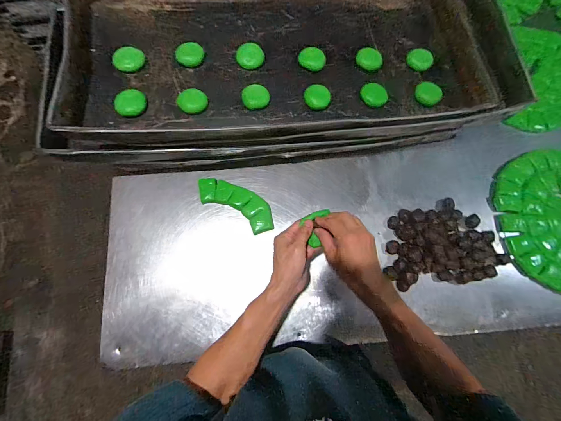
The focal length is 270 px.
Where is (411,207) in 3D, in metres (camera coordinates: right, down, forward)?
(0.293, -0.007, 0.594)

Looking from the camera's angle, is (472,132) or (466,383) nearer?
(466,383)

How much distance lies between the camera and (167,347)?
0.535 metres

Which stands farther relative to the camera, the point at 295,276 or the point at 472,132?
the point at 472,132

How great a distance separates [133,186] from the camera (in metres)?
0.588

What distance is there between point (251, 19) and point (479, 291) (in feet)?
2.475

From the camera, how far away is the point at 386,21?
53.2 centimetres

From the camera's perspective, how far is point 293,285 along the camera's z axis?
41.0 cm

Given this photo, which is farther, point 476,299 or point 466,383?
point 476,299

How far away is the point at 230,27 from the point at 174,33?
11.8 cm

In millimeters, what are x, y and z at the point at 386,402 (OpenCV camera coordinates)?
(152, 275, 382)

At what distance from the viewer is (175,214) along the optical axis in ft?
1.937

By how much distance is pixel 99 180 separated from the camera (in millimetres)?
586

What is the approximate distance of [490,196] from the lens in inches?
23.78

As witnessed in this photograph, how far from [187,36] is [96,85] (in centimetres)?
20.9

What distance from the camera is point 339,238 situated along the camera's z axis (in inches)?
14.99

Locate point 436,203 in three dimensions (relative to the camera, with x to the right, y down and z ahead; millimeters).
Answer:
(349, -16, 596)

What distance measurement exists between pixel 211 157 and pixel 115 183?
0.739 ft

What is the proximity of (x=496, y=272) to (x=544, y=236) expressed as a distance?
12.6cm

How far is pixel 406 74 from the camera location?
55.1cm

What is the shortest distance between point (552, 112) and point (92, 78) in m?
1.089
